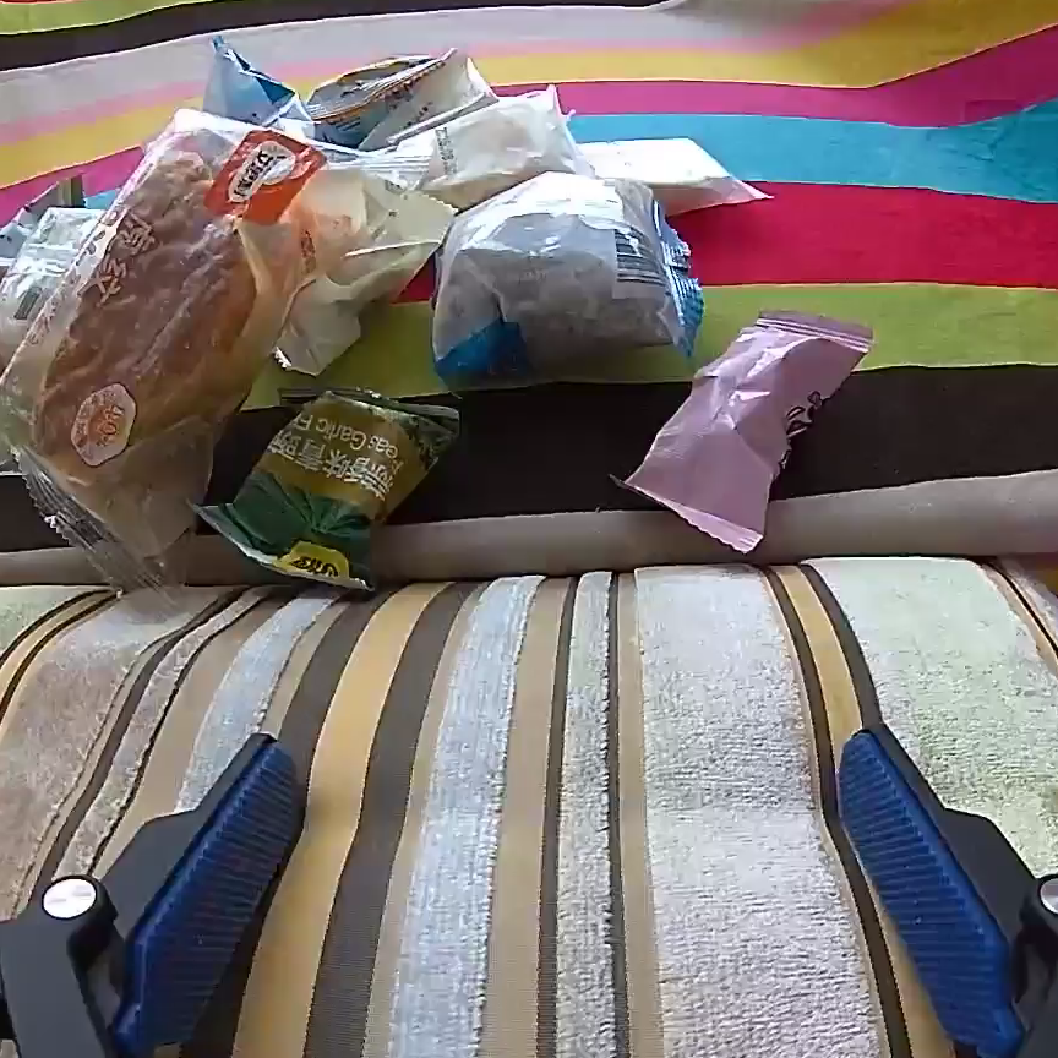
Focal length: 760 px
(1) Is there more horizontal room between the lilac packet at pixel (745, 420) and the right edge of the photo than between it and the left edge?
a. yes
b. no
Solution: b
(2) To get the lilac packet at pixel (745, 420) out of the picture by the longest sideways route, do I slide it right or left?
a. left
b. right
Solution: a
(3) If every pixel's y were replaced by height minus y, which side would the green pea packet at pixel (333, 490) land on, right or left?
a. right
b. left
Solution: b
